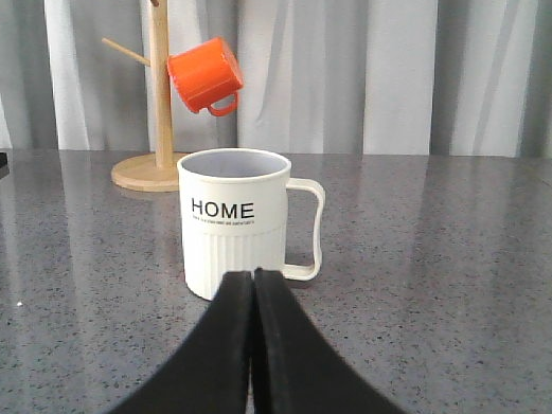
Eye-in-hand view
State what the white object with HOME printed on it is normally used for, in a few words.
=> Drinking hot beverages
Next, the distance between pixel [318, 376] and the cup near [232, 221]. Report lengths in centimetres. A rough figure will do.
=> 28
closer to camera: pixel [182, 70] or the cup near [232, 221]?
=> cup near [232, 221]
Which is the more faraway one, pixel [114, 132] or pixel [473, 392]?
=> pixel [114, 132]
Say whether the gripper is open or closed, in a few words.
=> It is closed.
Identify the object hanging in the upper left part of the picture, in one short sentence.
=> It is an orange mug.
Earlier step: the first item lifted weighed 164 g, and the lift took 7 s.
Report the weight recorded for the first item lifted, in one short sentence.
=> The first item lifted weighed 164 g.
